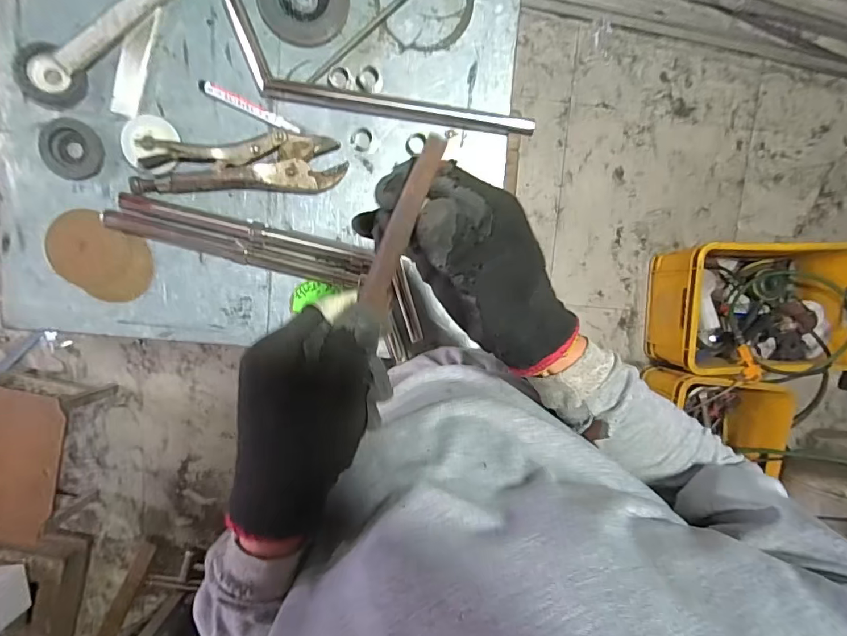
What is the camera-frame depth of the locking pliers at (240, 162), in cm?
50.2
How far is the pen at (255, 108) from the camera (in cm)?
49.7
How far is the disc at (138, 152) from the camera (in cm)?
49.2
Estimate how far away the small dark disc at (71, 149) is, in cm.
48.7
